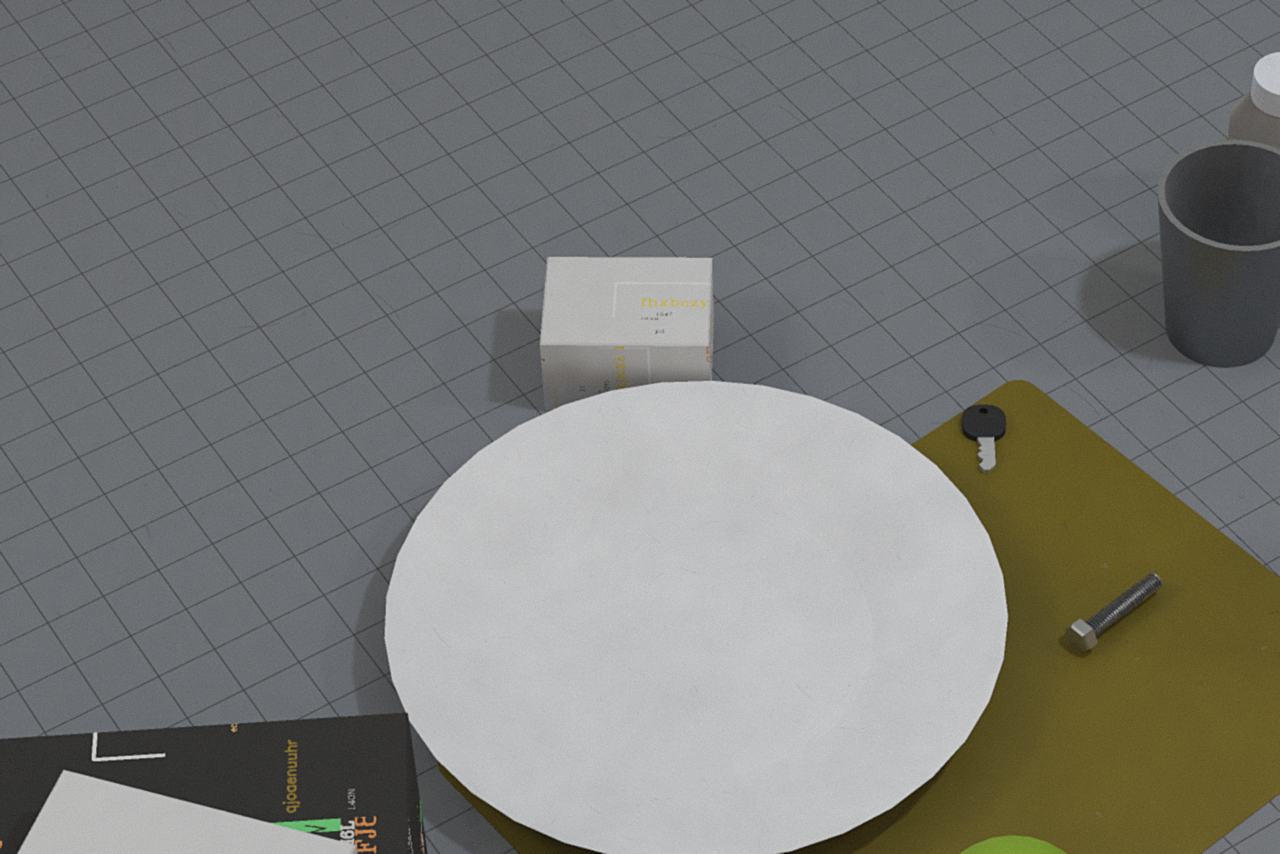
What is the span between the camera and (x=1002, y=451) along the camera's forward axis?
143.1 centimetres

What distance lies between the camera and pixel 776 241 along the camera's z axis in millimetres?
1526

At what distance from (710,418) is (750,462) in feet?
0.090

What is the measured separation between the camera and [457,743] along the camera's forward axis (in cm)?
130.7

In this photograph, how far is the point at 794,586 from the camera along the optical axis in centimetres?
137.7

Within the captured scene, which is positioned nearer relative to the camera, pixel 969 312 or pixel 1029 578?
pixel 1029 578

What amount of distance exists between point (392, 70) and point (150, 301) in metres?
0.191

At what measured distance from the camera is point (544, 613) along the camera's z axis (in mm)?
1371

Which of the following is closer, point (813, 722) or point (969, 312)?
point (813, 722)

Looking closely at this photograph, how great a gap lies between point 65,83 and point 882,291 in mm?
430

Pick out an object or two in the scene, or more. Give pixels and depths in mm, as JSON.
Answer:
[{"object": "box", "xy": [624, 324], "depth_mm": 1431}, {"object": "bolt", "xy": [1111, 613], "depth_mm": 1355}]

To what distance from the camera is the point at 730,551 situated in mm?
1391

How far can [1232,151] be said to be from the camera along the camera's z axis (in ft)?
4.728

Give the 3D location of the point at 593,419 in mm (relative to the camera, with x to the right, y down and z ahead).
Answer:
(-20, -3, 1424)

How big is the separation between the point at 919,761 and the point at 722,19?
0.488m

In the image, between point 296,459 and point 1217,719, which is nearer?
point 1217,719

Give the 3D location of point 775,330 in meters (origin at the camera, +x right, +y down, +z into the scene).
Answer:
(0.062, -0.044, 1.486)

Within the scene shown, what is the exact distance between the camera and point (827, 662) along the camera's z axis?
1.348m
